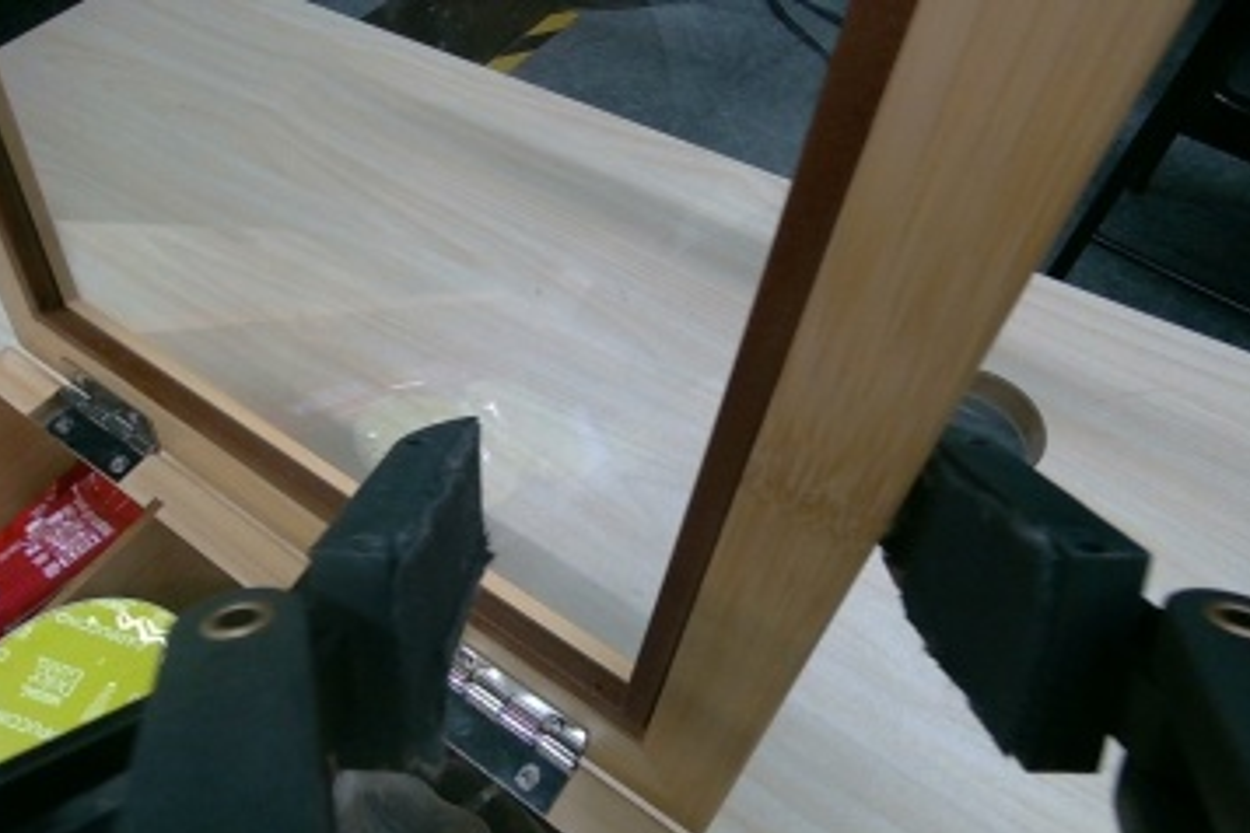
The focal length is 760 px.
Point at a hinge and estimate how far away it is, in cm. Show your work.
Pixel: (96, 425)
Edge pixels: (82, 458), (121, 400)
Apparent size = sqrt((121 - 82)^2 + (458 - 400)^2) = 70 px
Physical size ≈ 1.9 cm
Distance = focal length * physical size / apparent size = 760 * 1.9 / 70 = 20.6 cm
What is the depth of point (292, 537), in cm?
17.8
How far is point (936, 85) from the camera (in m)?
0.064
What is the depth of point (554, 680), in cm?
14.9
